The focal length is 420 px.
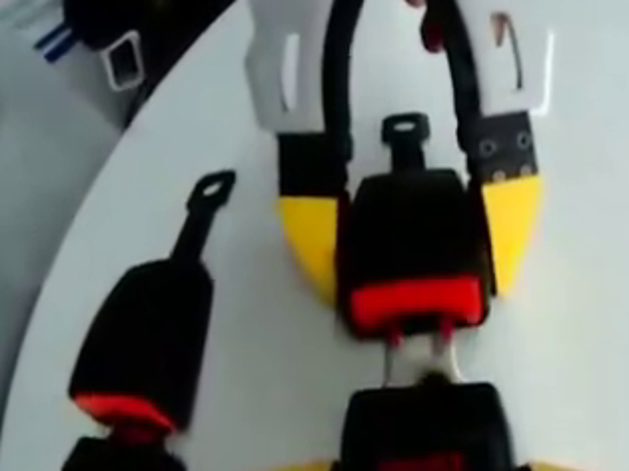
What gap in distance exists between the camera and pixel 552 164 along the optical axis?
19.8 cm

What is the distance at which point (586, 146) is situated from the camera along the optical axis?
202 millimetres

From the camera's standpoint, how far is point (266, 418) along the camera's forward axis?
0.146m

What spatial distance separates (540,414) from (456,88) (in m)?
0.114

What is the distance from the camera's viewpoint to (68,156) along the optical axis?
1.032 feet

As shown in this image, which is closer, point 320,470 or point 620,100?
point 320,470

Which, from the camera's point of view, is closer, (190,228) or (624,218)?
(624,218)

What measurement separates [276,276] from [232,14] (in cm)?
55.1

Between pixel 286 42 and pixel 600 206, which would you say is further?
pixel 600 206

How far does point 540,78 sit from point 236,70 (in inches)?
13.06

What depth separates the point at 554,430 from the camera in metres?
0.112

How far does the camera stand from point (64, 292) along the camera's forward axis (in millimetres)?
234

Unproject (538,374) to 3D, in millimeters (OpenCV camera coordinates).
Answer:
(77, 49, 127)

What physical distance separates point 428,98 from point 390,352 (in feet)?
0.617

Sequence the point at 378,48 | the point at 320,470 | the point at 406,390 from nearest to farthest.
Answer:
1. the point at 320,470
2. the point at 406,390
3. the point at 378,48

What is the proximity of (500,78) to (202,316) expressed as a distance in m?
0.143

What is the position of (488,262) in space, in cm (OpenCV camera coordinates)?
(6.2, 0.9, 14.2)

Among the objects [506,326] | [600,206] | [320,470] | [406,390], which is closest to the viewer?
[320,470]

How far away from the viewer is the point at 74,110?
327 mm

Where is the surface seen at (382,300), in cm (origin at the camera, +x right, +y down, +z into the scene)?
(2.2, 2.1, 13.7)

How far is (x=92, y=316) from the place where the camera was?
0.211 meters

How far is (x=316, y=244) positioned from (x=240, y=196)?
0.331 ft

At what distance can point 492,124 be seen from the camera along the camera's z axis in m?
0.124
